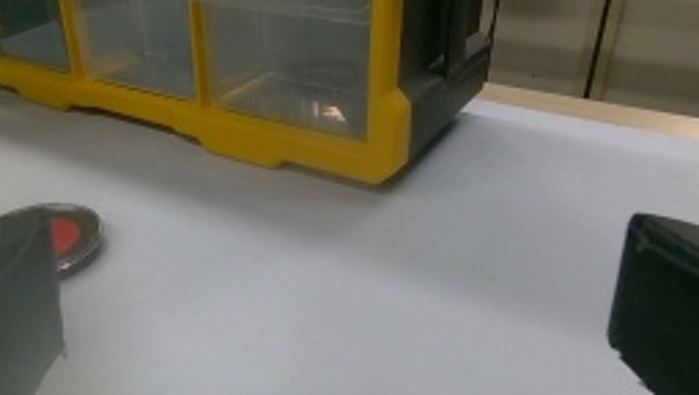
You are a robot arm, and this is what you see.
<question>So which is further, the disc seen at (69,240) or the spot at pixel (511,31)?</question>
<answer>the spot at pixel (511,31)</answer>
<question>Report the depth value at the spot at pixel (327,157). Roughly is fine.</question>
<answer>0.33 m</answer>
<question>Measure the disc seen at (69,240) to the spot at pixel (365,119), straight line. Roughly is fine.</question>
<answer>0.16 m</answer>
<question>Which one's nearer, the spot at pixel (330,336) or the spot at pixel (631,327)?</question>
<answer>the spot at pixel (631,327)</answer>
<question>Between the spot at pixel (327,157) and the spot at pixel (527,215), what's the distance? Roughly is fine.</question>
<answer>0.11 m</answer>
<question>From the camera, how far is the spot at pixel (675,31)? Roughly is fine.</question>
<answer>1.40 m</answer>
